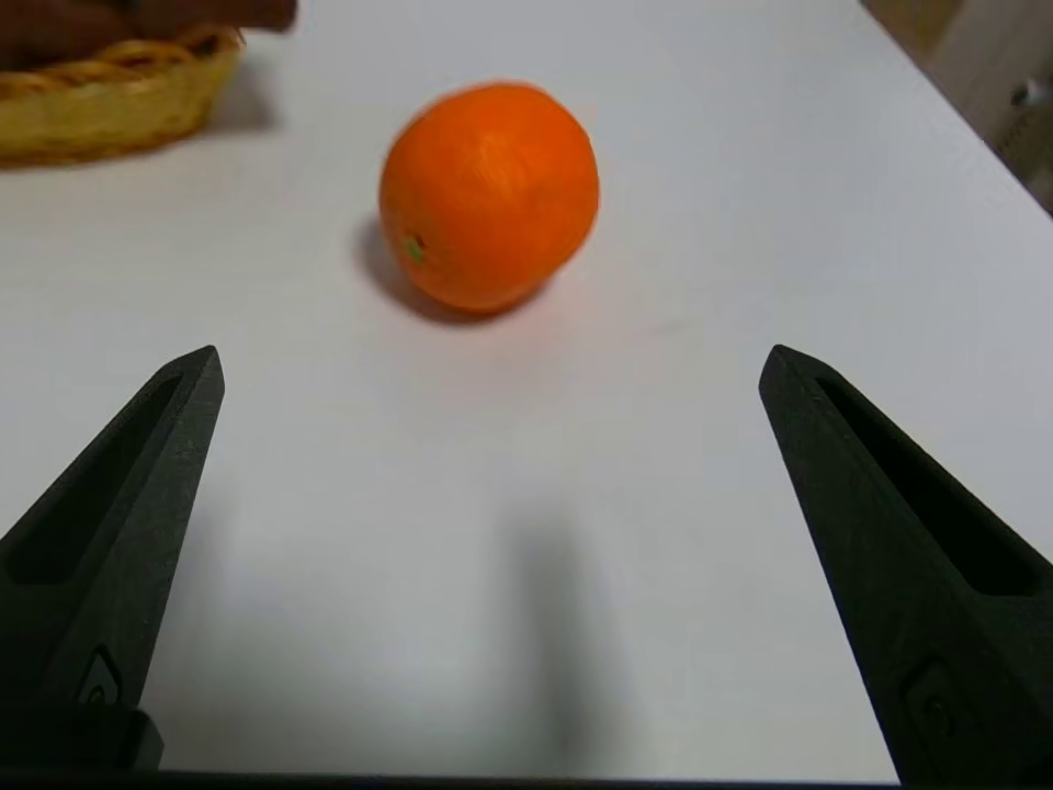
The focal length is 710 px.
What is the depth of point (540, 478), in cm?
22.3
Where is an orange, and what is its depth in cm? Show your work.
Location: (488, 193)
Edges: (407, 274), (569, 111)
Apparent span = sqrt((569 - 407)**2 + (274 - 111)**2) = 230 px
Physical span ~ 7.5 cm
Depth = focal length * physical span / apparent span = 710 * 7.5 / 230 = 23.2 cm
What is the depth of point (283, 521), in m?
0.210
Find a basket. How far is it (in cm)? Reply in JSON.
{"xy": [112, 105], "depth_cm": 29.2}
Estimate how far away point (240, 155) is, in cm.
33.0
